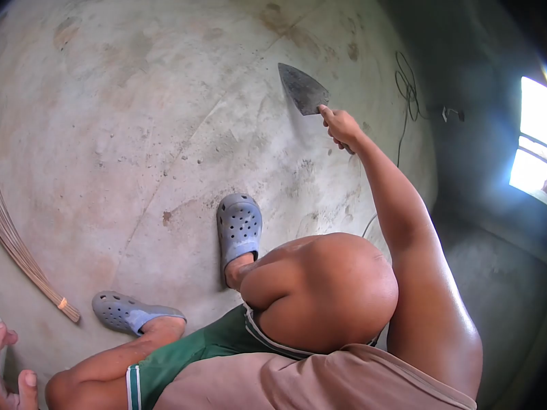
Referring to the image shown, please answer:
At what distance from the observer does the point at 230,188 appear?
1.778 feet

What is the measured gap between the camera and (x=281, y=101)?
54.7cm

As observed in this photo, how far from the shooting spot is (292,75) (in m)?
0.51

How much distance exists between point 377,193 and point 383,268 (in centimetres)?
19.9

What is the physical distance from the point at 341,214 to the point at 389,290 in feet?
2.30

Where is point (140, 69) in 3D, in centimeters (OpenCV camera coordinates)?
(-28.2, -30.8, 32.4)

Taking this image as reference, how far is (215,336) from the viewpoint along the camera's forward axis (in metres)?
0.35

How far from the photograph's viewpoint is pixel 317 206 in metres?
0.75

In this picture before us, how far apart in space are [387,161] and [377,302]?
0.944 ft

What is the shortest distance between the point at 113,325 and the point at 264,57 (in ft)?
2.81

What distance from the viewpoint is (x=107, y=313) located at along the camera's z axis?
35.8 cm

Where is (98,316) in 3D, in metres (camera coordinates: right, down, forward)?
(-0.464, 0.301, 0.358)

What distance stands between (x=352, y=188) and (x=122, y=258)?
855 millimetres

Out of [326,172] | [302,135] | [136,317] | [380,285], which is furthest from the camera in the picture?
[326,172]

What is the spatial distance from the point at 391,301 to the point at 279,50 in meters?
0.64

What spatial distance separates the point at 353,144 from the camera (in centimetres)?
42.2

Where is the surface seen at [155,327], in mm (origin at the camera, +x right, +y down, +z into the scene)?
(-301, 321, 416)

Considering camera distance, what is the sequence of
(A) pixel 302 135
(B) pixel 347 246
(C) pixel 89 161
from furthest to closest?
1. (A) pixel 302 135
2. (C) pixel 89 161
3. (B) pixel 347 246

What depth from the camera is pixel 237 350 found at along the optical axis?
29.5 centimetres

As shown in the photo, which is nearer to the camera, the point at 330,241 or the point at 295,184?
the point at 330,241

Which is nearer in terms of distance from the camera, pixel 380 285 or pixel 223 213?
pixel 380 285

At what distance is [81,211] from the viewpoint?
334 millimetres
